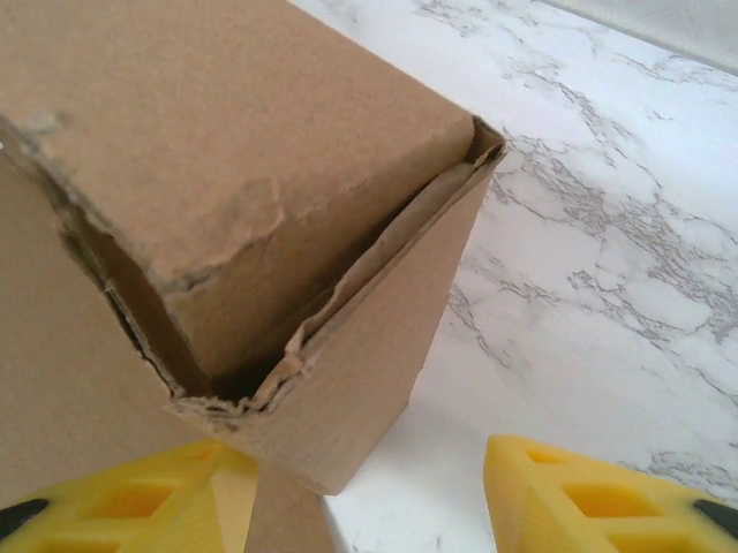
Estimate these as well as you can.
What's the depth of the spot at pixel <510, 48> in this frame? roughly 12.1 in
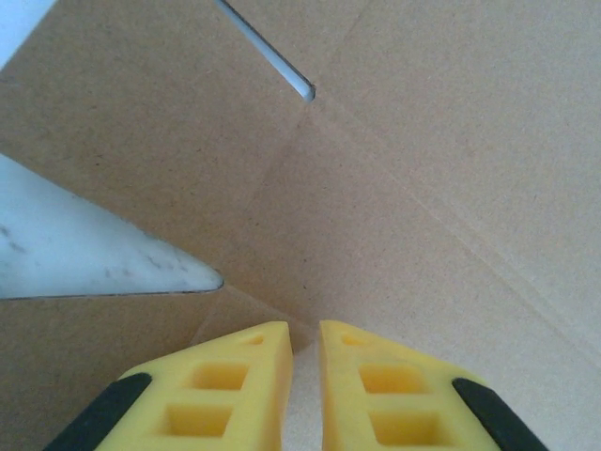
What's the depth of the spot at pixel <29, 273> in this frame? roughly 2.7 in
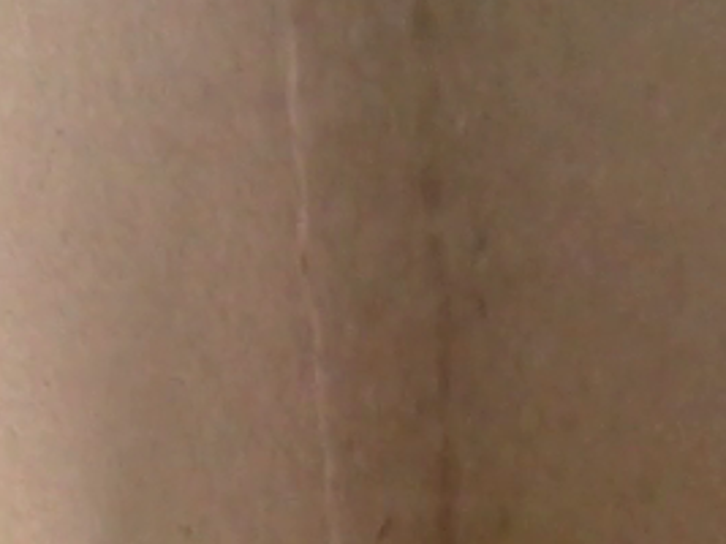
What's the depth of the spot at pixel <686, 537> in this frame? roughly 2.8 in
